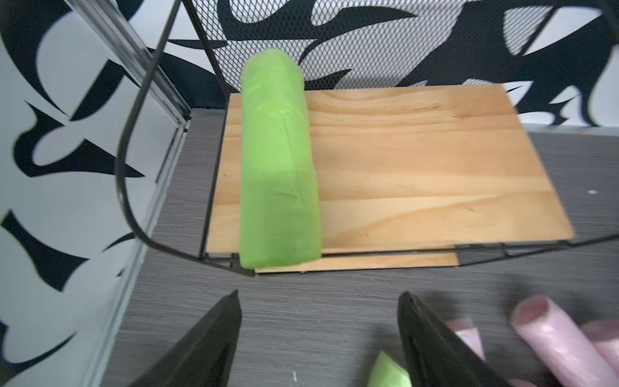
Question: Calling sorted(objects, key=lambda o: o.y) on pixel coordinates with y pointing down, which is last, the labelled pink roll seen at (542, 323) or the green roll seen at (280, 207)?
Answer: The labelled pink roll.

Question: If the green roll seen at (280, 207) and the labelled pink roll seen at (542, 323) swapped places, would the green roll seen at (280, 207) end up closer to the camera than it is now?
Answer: No.

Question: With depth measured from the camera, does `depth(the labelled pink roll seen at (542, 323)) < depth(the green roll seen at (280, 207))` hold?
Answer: No.

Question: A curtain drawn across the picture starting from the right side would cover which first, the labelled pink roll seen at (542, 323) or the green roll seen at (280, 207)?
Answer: The labelled pink roll.

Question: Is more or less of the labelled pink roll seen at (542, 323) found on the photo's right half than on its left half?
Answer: More.

